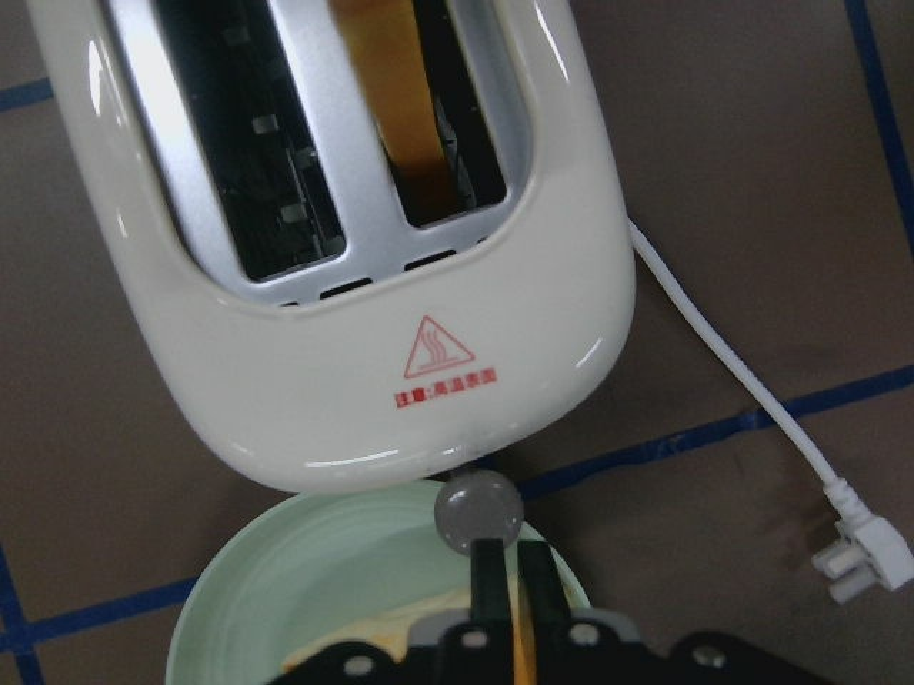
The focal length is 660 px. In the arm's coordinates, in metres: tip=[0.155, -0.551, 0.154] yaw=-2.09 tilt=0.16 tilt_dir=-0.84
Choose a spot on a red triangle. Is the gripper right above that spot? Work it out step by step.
Red triangle: at (439, 350)
Going straight down, the gripper lands at: (470, 476)
Offset right in the picture ~ -0.016 m
Offset up in the picture ~ 0.056 m
Picture right, in the arm's axes = (cos(yaw), sin(yaw)) = (cos(-2.09), sin(-2.09)) = (-0.496, -0.868)
Picture up, in the arm's axes = (-sin(yaw), cos(yaw)) = (0.868, -0.496)
Move = offset right * picture right + offset up * picture up = -0.016 * (-0.496, -0.868) + 0.056 * (0.868, -0.496) = (0.057, -0.014) m
Target = tip + move = (0.155, -0.551) + (0.057, -0.014) = (0.212, -0.565) m
Length of the move = sqrt(0.057**2 + (-0.014)**2) = 0.059 m
Lined up (within 0.02 m)? 0.059 >= 0.02, so no
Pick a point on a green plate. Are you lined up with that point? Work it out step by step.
Green plate: at (322, 562)
Going straight down, the gripper lands at: (470, 476)
Offset right in the picture ~ -0.070 m
Offset up in the picture ~ -0.038 m
Picture right, in the arm's axes = (cos(yaw), sin(yaw)) = (cos(-2.09), sin(-2.09)) = (-0.496, -0.868)
Picture up, in the arm's axes = (-sin(yaw), cos(yaw)) = (0.868, -0.496)
Move = offset right * picture right + offset up * picture up = -0.070 * (-0.496, -0.868) + (-0.038) * (0.868, -0.496) = (0.002, 0.080) m
Target = tip + move = (0.155, -0.551) + (0.002, 0.080) = (0.157, -0.471) m
Length of the move = sqrt(0.002**2 + 0.080**2) = 0.080 m
Lined up (within 0.02 m)? 0.080 >= 0.02, so no
